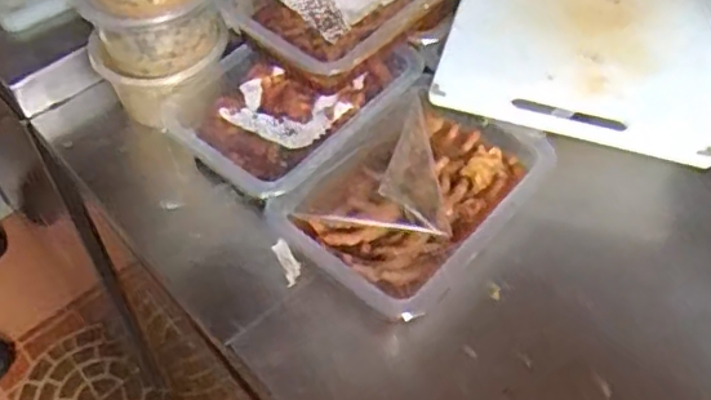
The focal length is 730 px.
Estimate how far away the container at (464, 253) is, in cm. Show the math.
Edges: (533, 130), (371, 309)
True size: about 18.5 cm
Size in the image = sqrt((533 - 371)^2 + (309 - 130)^2) = 241 px
Depth = focal length * true size / size in the image = 730 * 18.5 / 241 = 56.0 cm
